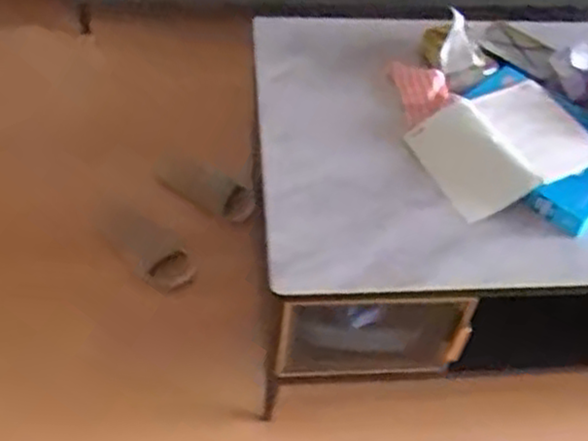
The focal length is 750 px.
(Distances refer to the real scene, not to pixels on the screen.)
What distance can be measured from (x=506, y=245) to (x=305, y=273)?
1.020 ft

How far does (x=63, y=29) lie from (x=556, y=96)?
1.295 m

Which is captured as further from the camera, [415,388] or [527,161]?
[415,388]

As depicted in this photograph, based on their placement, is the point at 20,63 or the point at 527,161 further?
the point at 20,63

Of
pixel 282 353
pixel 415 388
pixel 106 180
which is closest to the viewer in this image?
pixel 282 353

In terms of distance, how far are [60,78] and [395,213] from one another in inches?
46.46

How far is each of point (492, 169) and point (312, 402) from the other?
555 mm

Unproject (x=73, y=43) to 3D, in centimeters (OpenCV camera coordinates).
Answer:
(-57.1, -46.0, 198.7)

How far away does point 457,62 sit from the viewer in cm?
130.1

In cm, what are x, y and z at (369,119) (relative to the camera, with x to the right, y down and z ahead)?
(13.0, -17.2, 128.6)

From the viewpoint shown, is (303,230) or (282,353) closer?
(303,230)

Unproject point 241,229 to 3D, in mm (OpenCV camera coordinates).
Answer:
(-112, 20, 1627)

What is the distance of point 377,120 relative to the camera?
4.202 ft

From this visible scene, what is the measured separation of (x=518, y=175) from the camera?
1176mm

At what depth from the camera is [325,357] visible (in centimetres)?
122.2

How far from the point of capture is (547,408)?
1.412 meters

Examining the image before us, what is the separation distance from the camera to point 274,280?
1.058m

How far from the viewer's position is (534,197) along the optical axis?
1.161 meters

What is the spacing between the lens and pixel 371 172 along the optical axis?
3.948ft

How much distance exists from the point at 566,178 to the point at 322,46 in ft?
1.612

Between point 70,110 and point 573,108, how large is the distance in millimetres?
1259

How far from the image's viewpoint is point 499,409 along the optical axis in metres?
1.414

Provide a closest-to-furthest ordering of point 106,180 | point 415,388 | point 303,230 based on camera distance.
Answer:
point 303,230 → point 415,388 → point 106,180
